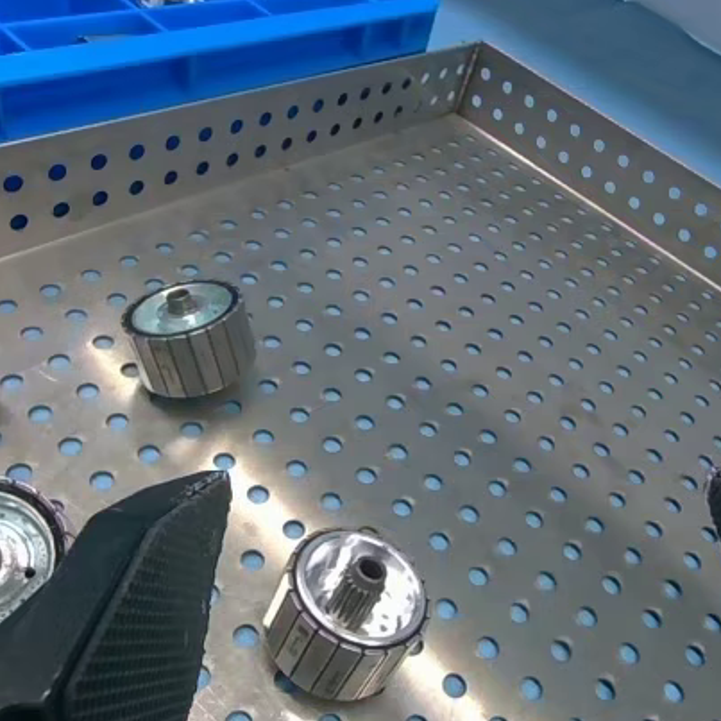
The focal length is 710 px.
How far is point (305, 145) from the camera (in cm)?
35.2
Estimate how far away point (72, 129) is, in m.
0.25
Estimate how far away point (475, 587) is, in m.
0.22
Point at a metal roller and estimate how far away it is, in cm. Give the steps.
Position in the image: (192, 337)
Edges: (139, 356), (248, 320)
Size in the image = √((248 - 139)² + (356 - 320)²) = 115 px
Physical size ≈ 3.7 cm
Depth = focal length · physical size / size in the image = 710 · 3.7 / 115 = 22.8 cm
